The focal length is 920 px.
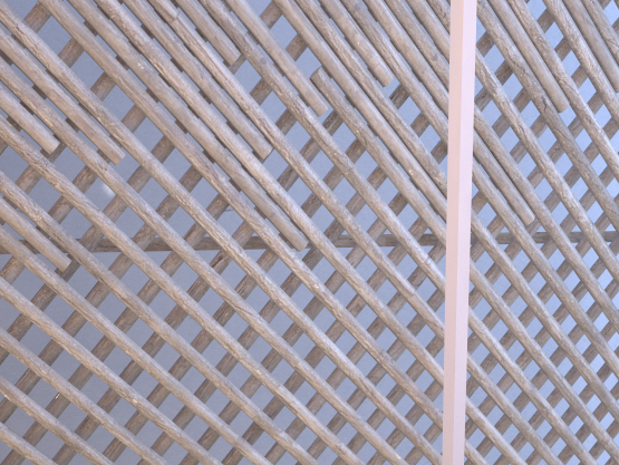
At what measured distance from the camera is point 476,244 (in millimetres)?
2507

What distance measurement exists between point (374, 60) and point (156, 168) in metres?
0.55

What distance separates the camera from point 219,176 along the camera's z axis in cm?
219

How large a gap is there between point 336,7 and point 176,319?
73 centimetres

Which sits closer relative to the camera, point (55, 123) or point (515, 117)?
point (55, 123)

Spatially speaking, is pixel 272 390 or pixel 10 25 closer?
pixel 10 25

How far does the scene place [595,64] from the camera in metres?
2.55

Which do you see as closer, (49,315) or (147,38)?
(147,38)

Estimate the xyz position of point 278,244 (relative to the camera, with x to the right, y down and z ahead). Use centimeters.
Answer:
(-7, 3, 224)

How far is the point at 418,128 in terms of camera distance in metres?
2.43

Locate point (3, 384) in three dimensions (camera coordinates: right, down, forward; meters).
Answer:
(-0.64, 0.31, 2.01)

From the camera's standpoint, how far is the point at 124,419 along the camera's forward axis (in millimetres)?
3366

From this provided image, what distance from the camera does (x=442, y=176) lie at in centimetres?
239

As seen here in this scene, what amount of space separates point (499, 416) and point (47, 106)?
230cm

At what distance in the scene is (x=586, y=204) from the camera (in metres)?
2.62

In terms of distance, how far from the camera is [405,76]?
2.36 meters

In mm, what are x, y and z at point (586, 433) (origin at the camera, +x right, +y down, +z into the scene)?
(803, 537, 2647)

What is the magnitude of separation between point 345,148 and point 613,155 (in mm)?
1204

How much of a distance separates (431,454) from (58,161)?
163 cm

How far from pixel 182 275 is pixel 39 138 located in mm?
1403

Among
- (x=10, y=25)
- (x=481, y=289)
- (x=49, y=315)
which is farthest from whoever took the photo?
(x=49, y=315)

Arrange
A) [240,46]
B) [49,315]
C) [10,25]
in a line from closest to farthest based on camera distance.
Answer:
[10,25] → [240,46] → [49,315]

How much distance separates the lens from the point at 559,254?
382 centimetres
